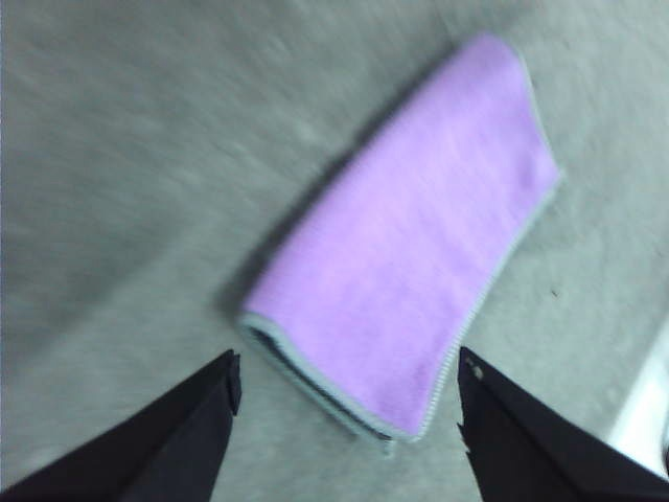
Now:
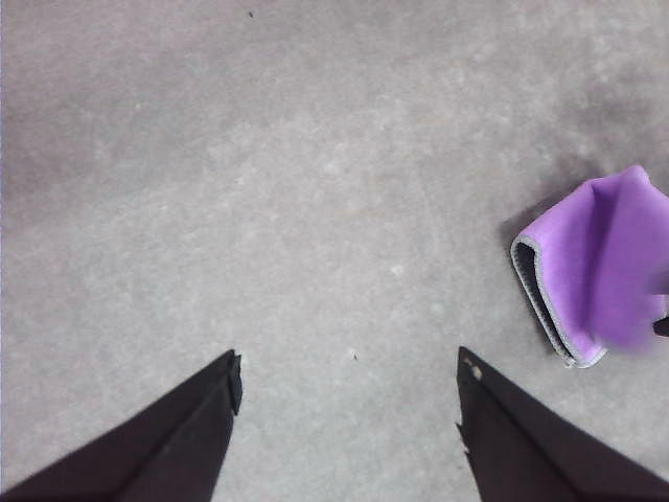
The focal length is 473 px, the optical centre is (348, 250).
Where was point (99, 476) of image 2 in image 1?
on the gripper
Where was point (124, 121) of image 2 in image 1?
out of view
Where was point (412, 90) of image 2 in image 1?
out of view
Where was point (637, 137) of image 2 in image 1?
[387, 90]
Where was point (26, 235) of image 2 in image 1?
out of view
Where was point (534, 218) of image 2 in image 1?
[270, 262]
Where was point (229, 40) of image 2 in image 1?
out of view
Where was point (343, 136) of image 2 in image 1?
out of view
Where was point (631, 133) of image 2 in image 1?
[378, 86]
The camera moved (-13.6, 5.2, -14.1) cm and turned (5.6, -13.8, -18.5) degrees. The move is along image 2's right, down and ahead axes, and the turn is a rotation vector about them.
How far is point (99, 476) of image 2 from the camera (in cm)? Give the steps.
Match in image 1: it moves with the camera, so can't triangulate
Depth ≈ 7.2 cm
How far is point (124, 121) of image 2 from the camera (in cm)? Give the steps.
Match in image 1: out of view, so can't triangulate
Depth ≈ 29.9 cm
